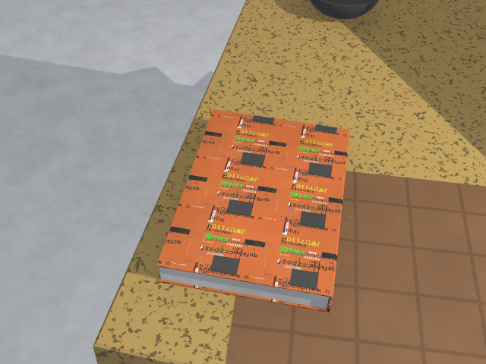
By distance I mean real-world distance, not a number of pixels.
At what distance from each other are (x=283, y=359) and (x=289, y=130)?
8.63 inches

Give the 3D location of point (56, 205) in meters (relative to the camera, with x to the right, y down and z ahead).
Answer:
(-0.418, 0.054, 1.385)

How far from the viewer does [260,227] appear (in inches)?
18.74

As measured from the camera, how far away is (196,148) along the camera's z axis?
56.8 centimetres

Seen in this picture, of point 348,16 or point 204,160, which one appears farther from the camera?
point 348,16

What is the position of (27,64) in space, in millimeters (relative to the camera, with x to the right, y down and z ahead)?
(-615, -335, 1765)

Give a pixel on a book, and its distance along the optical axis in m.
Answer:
(260, 211), 0.487 m

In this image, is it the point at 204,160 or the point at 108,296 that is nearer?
the point at 204,160

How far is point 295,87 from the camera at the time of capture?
64.0 centimetres

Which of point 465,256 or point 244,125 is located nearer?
point 465,256

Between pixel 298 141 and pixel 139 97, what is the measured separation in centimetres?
119.1

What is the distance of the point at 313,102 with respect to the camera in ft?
2.045

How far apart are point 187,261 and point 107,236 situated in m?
0.914

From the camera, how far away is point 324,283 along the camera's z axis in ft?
1.446

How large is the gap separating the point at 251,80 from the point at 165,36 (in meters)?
1.322

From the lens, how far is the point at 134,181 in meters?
1.449

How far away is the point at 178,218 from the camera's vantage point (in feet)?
1.571

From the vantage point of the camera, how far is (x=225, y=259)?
452 millimetres
